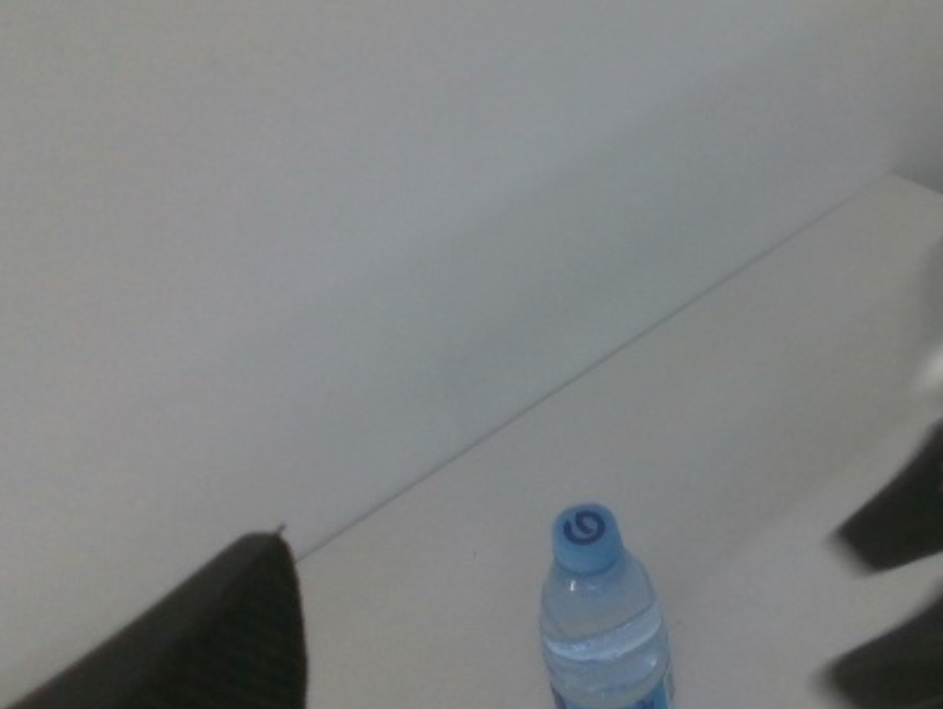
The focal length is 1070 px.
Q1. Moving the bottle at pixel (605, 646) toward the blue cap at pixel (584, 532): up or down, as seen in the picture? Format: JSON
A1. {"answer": "up"}

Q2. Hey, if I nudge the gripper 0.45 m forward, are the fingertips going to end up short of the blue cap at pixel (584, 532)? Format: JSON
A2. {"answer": false}

